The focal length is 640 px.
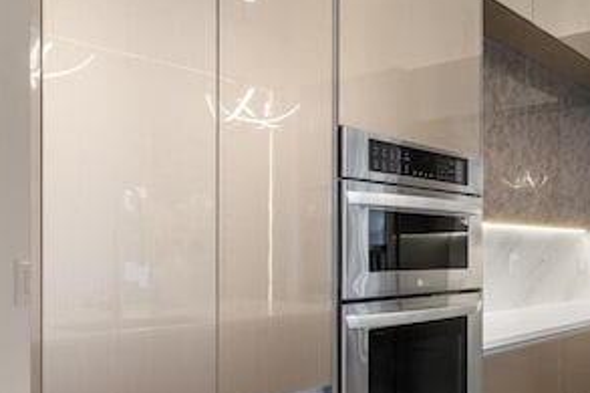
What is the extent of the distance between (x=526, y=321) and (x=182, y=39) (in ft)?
7.30

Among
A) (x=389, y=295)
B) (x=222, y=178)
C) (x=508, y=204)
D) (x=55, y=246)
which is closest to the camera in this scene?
(x=55, y=246)

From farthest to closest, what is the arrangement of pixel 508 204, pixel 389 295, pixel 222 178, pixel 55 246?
pixel 508 204, pixel 389 295, pixel 222 178, pixel 55 246

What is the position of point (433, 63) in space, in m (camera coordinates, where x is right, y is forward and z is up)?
(0.48, 2.21, 0.46)

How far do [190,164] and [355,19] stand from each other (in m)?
0.75

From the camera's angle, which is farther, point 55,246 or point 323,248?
point 323,248

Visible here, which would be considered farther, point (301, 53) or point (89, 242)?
point (301, 53)

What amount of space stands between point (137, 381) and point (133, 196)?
39 cm

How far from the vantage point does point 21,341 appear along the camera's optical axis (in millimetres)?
1568

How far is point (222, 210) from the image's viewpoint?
1.57 meters

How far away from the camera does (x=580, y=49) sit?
314 cm

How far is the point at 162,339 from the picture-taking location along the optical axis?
1.44 m

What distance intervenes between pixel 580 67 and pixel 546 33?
2.27 ft

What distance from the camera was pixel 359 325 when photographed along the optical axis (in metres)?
1.82

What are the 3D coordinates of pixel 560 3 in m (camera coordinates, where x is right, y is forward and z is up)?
(1.27, 2.97, 0.93)

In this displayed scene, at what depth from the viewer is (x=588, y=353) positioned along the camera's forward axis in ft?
9.82

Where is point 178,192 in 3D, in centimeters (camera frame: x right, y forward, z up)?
(-24, 149, 0)

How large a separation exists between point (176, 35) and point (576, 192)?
3.05 meters

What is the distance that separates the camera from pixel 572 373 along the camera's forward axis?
113 inches

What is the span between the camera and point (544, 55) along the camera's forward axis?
3320mm

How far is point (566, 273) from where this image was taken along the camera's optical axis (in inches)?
152

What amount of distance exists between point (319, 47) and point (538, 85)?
84.3 inches

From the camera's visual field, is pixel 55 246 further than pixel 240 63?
No
